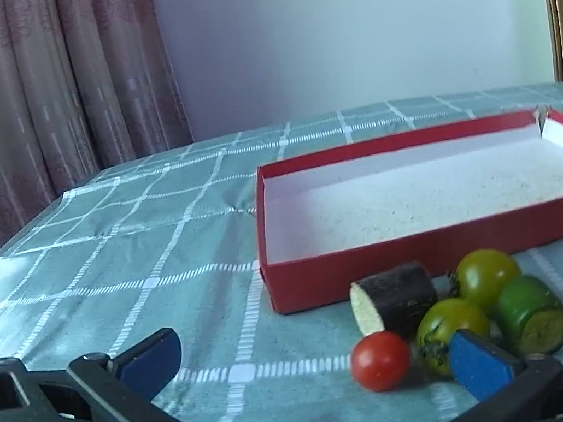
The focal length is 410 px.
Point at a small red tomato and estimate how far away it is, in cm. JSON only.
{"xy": [380, 356], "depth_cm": 16.2}
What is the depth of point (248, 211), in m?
0.383
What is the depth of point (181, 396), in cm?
18.6
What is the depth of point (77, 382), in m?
0.078
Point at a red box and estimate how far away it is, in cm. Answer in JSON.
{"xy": [510, 182], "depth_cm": 32.9}
